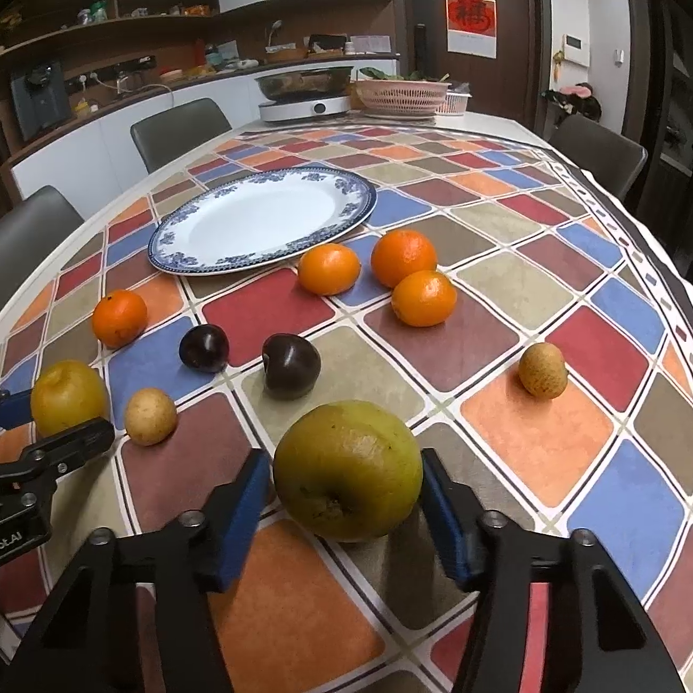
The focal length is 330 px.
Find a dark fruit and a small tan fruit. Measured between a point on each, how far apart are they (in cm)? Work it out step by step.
Dark fruit: at (290, 359), depth ≈ 14.0 cm
Small tan fruit: at (542, 371), depth ≈ 13.0 cm
Difference in the image plane ≈ 11.4 cm
Depth difference = 14.0 − 13.0 = 1.0 cm
Straight-line distance = √(difference in the image plane² + depth difference²) = √(11.4² + 1.0²) = 11.4 cm
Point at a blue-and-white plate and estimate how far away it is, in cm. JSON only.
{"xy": [267, 217], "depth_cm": 27.2}
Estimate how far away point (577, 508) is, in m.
0.11
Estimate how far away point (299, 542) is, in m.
0.11
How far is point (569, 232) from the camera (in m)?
0.25
